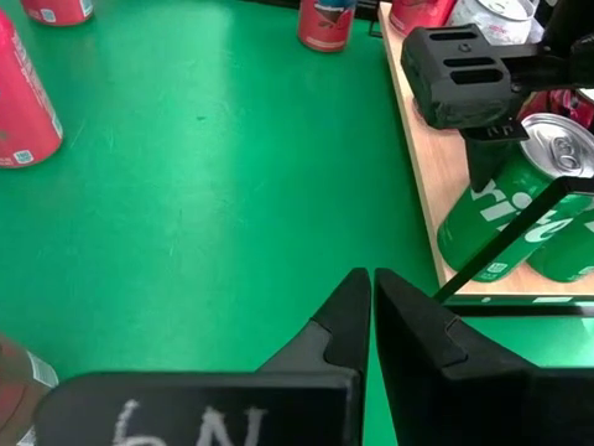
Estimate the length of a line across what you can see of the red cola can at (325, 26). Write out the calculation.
True size ≈ 6.1 cm
Edge pixels: (300, 26), (350, 26)
Apparent size = 350 - 300 = 50 px
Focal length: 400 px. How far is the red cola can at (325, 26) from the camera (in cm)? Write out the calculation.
Depth = focal length × true size / apparent size = 400 × 6.1 / 50 = 48.8 cm
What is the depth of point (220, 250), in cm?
32.9
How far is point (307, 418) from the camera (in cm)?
3.5
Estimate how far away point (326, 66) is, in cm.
48.7
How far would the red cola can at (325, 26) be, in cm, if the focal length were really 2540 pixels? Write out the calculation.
Depth = focal length × true size / apparent size = 2540 × 6.1 / 50 = 309.9 cm
